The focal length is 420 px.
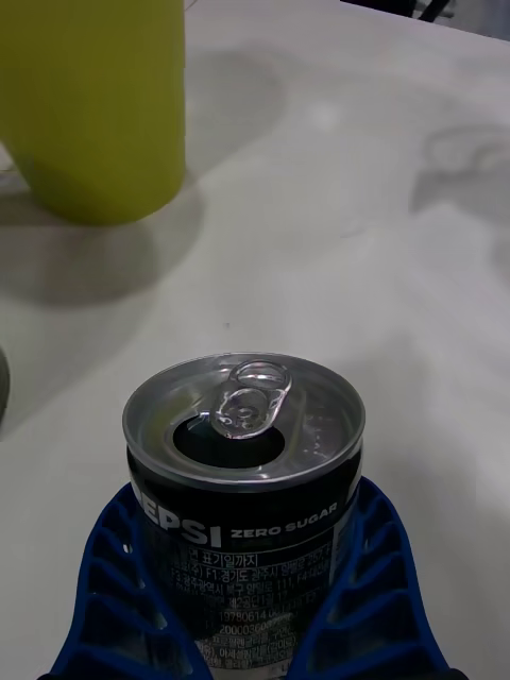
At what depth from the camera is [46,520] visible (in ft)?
0.891

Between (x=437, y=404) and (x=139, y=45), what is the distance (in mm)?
333

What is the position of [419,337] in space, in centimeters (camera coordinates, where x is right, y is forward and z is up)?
(14.1, 35.6, 0.4)

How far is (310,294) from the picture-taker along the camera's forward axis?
373 millimetres

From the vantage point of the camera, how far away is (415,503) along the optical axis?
28.9 centimetres

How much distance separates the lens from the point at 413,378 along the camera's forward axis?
33.7 centimetres

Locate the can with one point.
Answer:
[243, 446]

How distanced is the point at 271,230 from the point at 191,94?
0.799 feet

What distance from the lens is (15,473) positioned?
0.285m

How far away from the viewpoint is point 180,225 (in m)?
0.406

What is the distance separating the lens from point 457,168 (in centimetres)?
46.9

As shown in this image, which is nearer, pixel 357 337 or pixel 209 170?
pixel 357 337

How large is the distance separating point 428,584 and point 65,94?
401 mm

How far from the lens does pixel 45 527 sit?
0.884ft

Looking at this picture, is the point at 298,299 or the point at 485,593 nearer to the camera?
the point at 485,593

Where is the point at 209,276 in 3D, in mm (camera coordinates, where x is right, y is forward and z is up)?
(-39, 377, 59)

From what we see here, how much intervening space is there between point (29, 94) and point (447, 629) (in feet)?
1.428

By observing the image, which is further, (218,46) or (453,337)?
(218,46)
